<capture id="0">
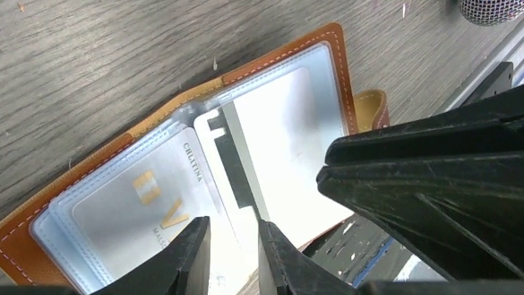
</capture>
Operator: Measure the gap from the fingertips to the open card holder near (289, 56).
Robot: Around 2.9 inches to the open card holder near (289, 56).
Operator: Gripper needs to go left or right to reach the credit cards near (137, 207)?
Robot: Should be left.
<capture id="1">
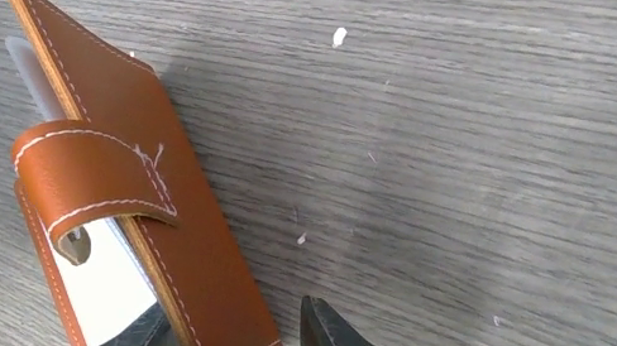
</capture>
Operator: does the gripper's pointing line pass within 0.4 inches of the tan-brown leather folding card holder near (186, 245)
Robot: nope
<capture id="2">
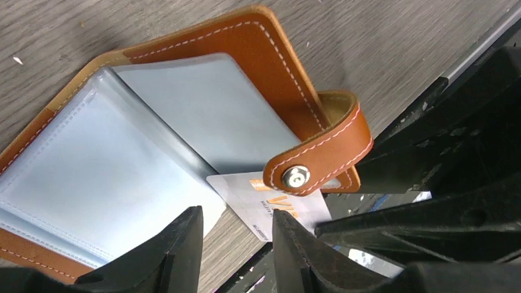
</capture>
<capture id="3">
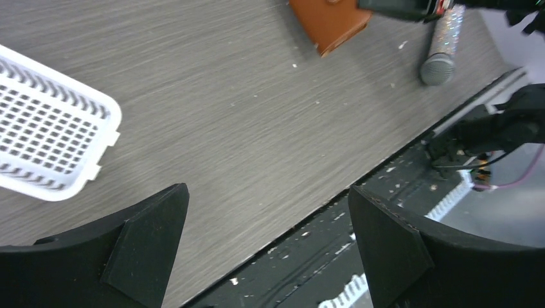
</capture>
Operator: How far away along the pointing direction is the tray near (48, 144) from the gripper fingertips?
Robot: Approximately 3.9 inches.
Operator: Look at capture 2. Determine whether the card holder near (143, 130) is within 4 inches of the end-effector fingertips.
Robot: yep
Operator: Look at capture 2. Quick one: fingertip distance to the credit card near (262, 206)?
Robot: Something like 1.5 inches.
